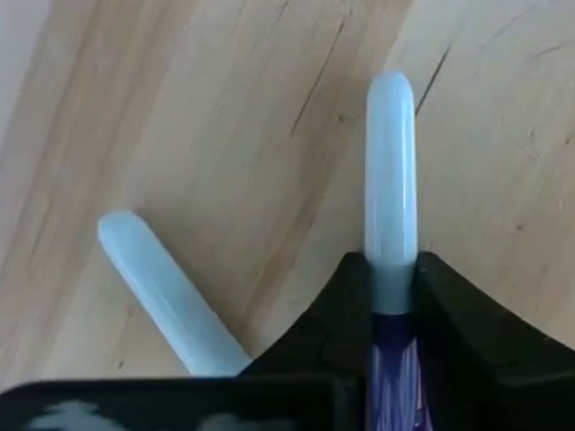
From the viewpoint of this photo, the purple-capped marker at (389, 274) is 0.093 meters away.
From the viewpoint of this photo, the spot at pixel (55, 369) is 0.112 meters away.
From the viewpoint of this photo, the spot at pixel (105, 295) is 0.107 meters away.
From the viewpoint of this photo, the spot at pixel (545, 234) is 0.096 meters away.
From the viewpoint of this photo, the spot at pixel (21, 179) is 0.107 meters away.
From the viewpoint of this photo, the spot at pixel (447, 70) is 0.094 meters away.
